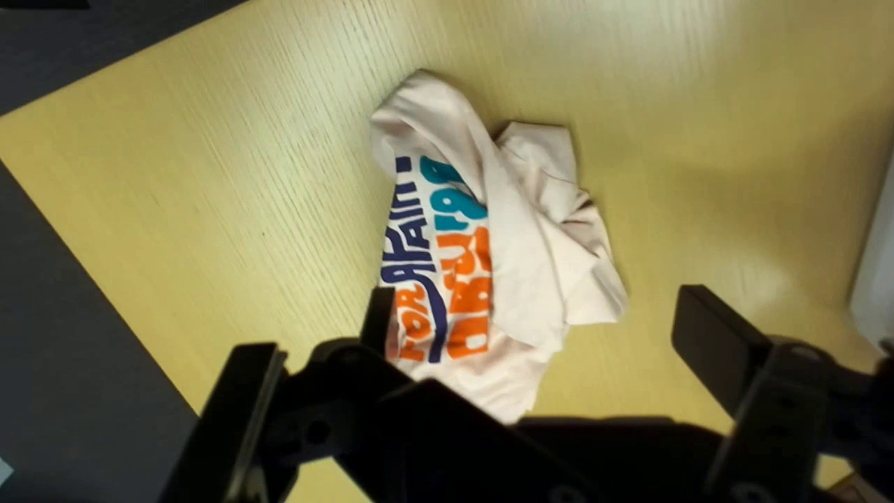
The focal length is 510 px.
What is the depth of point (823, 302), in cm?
45.5
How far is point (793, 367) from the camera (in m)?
0.111
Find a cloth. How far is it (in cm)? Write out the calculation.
Pixel: (498, 267)
Edge pixels: (383, 251), (607, 238)
Apparent span = √((607 - 383)² + (251 - 238)²) = 224 px
Actual span ≈ 18.1 cm
Distance = focal length × actual span / apparent span = 510 × 18.1 / 224 = 41.2 cm
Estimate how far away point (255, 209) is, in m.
0.441
